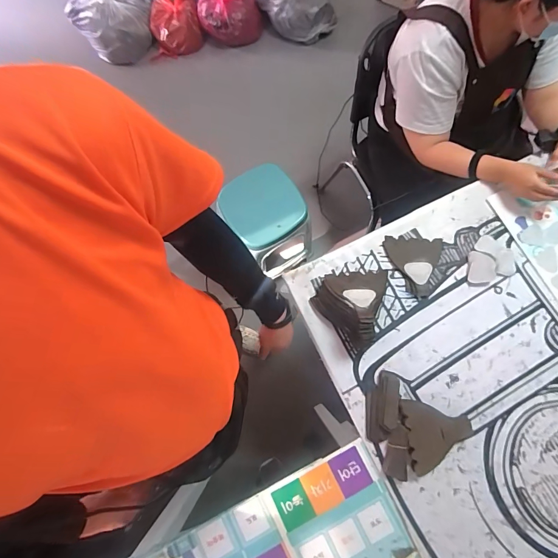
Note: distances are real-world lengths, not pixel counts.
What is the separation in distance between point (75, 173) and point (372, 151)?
1.172 metres

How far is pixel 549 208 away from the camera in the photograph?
930 mm

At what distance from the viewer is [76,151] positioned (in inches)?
8.59

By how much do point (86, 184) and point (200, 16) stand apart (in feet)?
7.092

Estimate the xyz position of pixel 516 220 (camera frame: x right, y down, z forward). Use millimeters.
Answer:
(631, -154, 924)

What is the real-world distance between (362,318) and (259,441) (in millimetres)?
1157

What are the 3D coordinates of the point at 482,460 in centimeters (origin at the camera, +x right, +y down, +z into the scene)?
(47.6, 42.5, 81.6)

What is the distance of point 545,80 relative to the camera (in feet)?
3.182

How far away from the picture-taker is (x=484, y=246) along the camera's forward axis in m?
0.904

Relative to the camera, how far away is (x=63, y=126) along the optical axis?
0.213 meters

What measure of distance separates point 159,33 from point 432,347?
6.922 ft

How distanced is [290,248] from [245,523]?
1177 millimetres

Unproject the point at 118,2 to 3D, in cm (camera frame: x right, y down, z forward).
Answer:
(-87.5, -151.2, 190.2)

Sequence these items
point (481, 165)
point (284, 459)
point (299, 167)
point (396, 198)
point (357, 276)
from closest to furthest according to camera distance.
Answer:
point (357, 276) < point (481, 165) < point (396, 198) < point (284, 459) < point (299, 167)

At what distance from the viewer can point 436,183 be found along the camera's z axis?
1.097 m

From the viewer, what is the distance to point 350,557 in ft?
2.555

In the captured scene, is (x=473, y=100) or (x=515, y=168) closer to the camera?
(x=515, y=168)

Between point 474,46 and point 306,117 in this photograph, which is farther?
point 306,117

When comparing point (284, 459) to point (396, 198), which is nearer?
point (396, 198)

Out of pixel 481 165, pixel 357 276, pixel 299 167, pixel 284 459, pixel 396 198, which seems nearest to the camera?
pixel 357 276

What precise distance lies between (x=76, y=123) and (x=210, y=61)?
216.0 centimetres

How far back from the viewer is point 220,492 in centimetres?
151.0

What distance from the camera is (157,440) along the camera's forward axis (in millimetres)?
458
